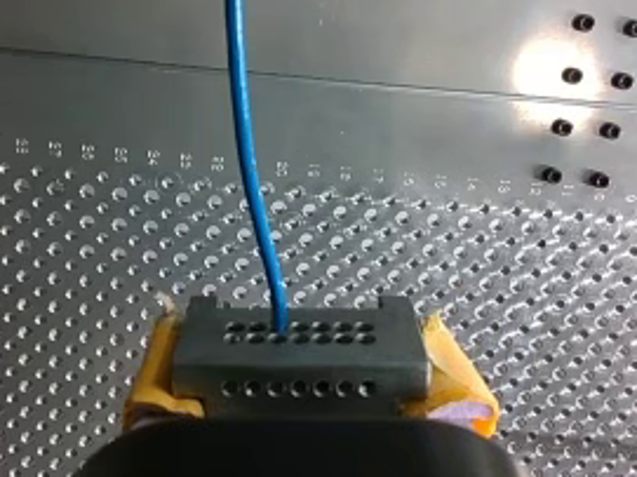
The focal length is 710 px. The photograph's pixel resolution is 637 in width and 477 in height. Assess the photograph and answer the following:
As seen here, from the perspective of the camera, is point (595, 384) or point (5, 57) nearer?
point (5, 57)

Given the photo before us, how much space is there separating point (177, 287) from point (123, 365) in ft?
0.22

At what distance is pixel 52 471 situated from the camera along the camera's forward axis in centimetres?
49.7

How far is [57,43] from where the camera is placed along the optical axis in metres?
0.41

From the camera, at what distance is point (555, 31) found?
0.42 meters

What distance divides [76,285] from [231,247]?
0.343 ft

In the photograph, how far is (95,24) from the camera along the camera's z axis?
0.41 m

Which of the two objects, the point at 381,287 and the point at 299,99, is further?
the point at 381,287

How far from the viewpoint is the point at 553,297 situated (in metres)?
0.47

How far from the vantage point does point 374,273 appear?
0.46 metres

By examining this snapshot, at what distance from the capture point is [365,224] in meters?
0.45

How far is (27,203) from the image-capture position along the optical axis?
0.44m

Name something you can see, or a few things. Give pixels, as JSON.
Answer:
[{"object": "grey block", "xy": [302, 365]}, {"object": "blue cable", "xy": [243, 116]}]

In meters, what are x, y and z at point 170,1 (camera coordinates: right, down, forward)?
(-0.086, -0.137, 0.407)

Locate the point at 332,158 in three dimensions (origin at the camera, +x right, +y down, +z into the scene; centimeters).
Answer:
(0.9, -5.0, 43.9)

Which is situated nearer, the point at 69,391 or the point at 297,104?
the point at 297,104

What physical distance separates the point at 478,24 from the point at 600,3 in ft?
0.23

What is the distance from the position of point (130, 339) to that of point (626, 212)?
0.33m
